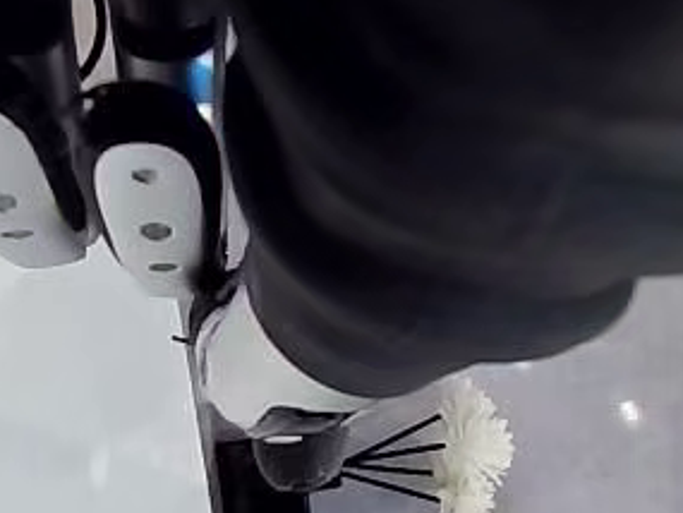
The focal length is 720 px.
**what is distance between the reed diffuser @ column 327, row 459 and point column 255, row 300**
5.1 cm.

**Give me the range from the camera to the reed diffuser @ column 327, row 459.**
13.2 cm.

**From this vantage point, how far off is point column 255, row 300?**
9.4 cm.

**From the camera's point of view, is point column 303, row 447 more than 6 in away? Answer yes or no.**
No.

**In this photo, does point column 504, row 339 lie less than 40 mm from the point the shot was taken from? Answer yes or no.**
No.

